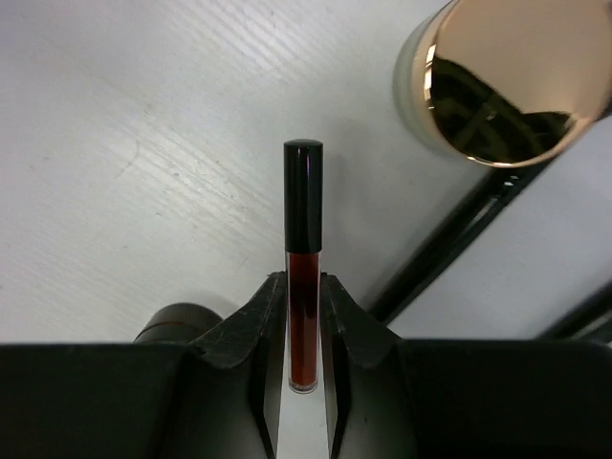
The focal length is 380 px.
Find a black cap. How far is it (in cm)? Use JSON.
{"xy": [302, 153], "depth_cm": 11.9}
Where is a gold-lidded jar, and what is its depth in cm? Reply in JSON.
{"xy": [504, 80], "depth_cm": 10.9}
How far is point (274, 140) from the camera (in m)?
0.161
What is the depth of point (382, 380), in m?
0.042
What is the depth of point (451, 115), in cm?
11.3
